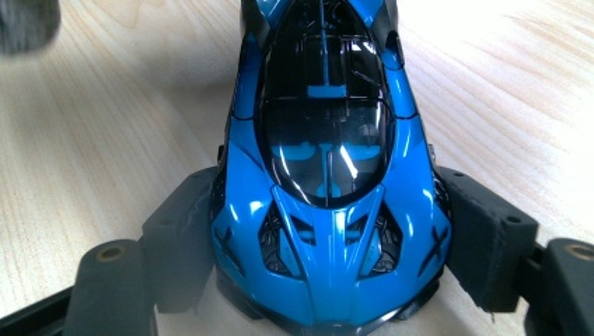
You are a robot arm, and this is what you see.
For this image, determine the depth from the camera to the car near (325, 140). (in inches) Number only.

3.4

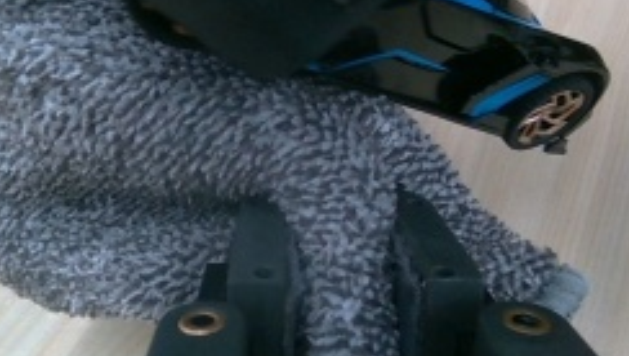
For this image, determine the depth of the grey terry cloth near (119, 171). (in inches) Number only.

3.8

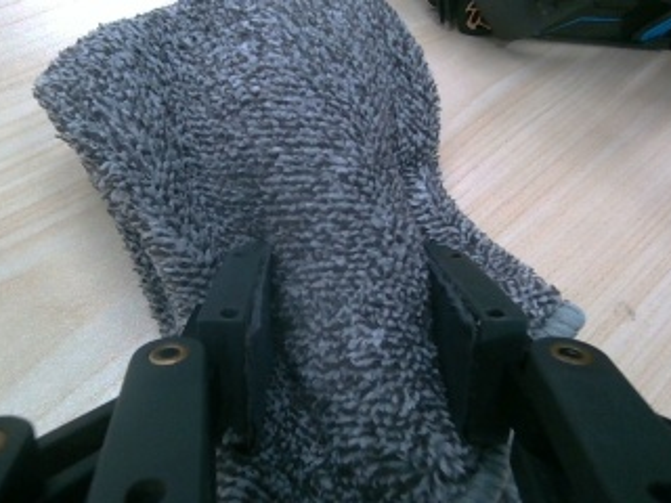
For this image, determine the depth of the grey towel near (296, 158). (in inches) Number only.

3.6

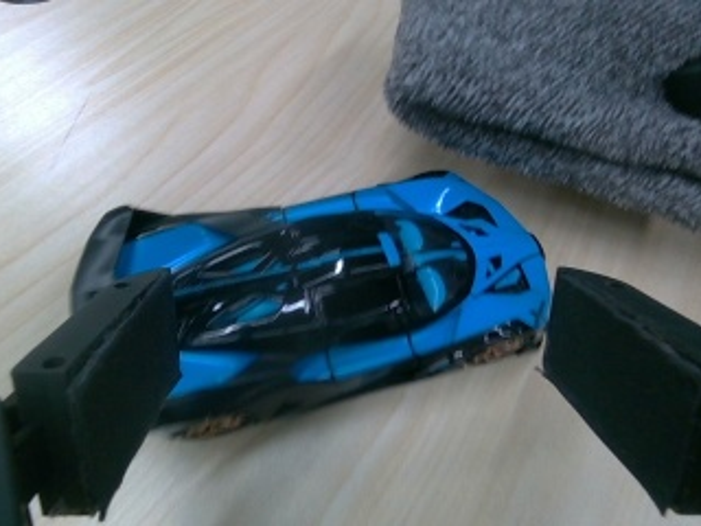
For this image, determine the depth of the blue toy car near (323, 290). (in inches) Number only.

5.4

